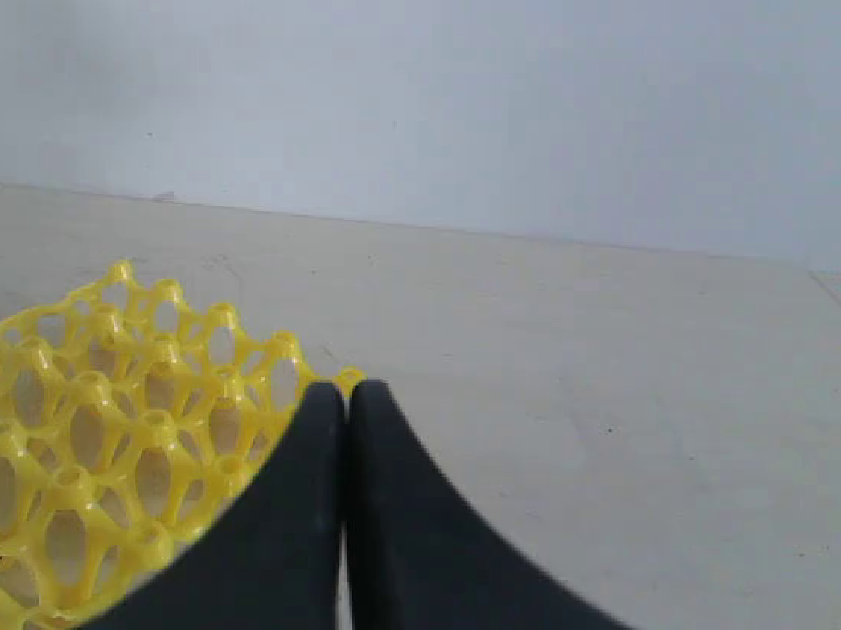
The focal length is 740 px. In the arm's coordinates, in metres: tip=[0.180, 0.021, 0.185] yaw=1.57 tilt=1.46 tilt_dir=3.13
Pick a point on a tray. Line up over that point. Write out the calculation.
Tray: pixel (70, 418)
Going straight down, the gripper lands: below the picture
Offset right in the picture ≈ -0.135 m
Offset up in the picture ≈ 0.217 m
Picture right, in the arm's axes = (cos(yaw), sin(yaw)) = (cos(1.57), sin(1.57)) = (0.001, 1.000)
Picture up, in the arm's axes = (-sin(yaw), cos(yaw)) = (-1.000, 0.001)
Move = offset right × picture right + offset up × picture up = -0.135 × (0.001, 1.000) + 0.217 × (-1.000, 0.001) = (-0.217, -0.135) m
New position = tip + move = (0.180, 0.021) + (-0.217, -0.135) = (-0.037, -0.114) m
Length of the move = √((-0.217)² + (-0.135)²) = 0.256 m
Lined up to begin with (within 0.02 m)? 0.256 ≥ 0.02, so no
